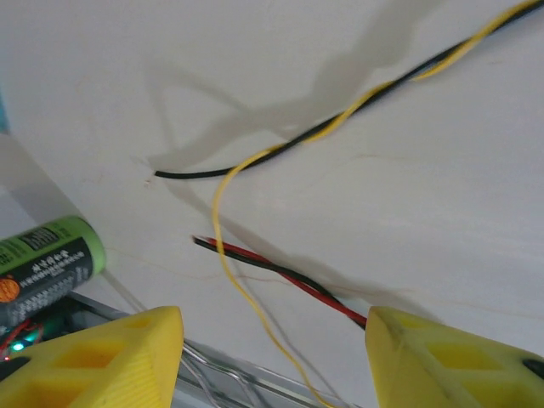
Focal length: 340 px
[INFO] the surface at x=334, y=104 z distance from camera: 5 in
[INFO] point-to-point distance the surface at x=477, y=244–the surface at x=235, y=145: 4 in
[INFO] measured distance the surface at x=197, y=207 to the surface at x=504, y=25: 6 in
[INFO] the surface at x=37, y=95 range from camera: 8 in
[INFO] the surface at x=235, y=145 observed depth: 6 in
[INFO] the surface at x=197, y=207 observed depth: 7 in
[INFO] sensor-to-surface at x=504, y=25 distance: 4 in
